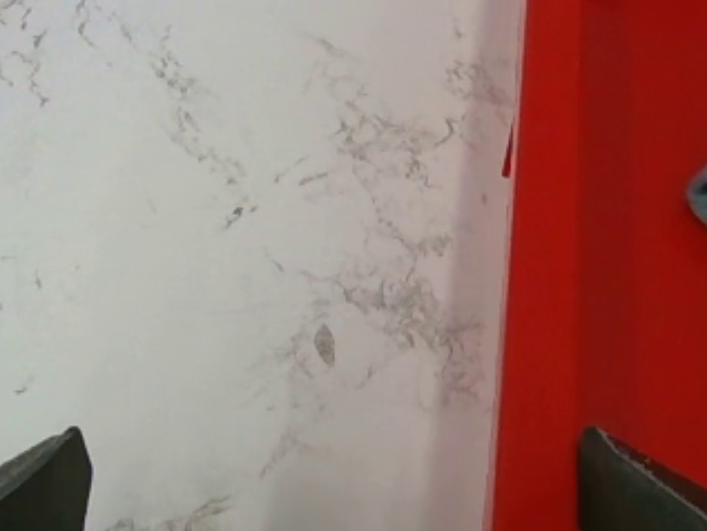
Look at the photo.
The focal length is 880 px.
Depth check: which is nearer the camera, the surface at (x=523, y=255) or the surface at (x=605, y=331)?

The surface at (x=523, y=255).

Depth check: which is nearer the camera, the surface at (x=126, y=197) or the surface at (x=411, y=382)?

The surface at (x=411, y=382).

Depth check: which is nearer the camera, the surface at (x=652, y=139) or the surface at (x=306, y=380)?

The surface at (x=306, y=380).

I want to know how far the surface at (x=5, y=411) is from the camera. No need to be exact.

23cm.

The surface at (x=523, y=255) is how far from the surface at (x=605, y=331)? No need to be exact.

9cm.

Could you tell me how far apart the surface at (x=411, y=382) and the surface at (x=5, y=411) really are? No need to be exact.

11cm.

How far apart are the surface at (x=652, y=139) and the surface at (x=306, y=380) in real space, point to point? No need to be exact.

15cm.

